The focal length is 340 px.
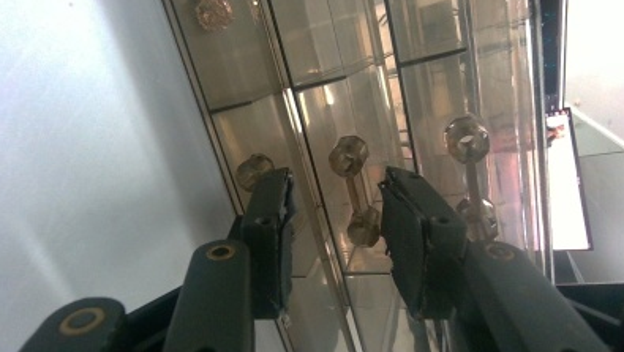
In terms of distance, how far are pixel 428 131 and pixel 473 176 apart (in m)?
0.02

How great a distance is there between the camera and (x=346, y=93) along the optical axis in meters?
0.11

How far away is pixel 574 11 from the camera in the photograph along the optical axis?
7.755ft

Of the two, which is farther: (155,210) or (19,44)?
(155,210)

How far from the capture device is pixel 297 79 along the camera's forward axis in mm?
108

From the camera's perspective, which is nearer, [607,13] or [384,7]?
[384,7]

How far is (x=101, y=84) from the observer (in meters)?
0.09

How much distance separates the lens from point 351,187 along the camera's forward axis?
0.10m

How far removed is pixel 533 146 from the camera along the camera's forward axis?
0.263 ft

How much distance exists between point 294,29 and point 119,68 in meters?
0.05

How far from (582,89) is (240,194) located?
3283mm

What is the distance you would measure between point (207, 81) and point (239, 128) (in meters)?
0.02

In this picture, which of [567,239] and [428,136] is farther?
[567,239]

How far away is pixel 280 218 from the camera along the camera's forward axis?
0.08 m

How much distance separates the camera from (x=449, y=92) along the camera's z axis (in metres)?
0.10

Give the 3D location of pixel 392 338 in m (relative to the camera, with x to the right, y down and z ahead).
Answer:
(0.029, 0.058, 0.123)

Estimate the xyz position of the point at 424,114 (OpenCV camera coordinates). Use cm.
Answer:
(3.3, -1.8, 10.0)

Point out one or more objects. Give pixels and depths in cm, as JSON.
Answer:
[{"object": "faceted drawer knob", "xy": [349, 155], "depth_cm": 10.4}]
